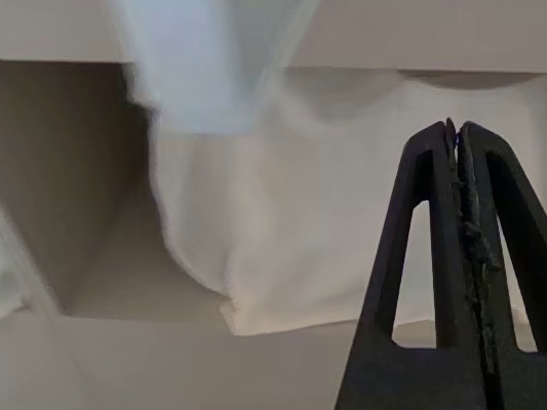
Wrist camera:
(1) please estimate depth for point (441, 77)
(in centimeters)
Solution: approx. 66.2 cm
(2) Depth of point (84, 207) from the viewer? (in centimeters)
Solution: approx. 95.4 cm
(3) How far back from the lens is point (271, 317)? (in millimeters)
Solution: approx. 840 mm
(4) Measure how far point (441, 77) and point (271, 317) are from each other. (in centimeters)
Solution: approx. 36.5 cm
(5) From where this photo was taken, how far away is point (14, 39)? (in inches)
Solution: approx. 24.0 in
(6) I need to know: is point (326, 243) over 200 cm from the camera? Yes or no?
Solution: no
